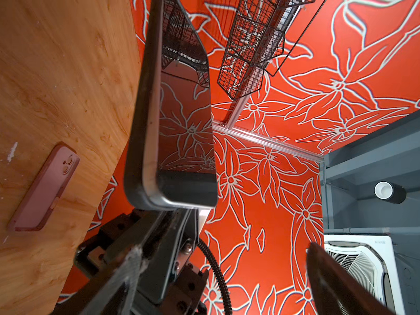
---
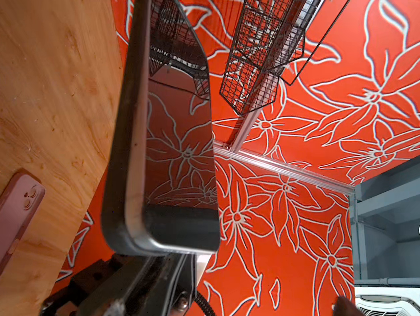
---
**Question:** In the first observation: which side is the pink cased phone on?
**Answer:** Left

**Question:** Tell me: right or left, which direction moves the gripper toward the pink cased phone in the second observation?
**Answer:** Left

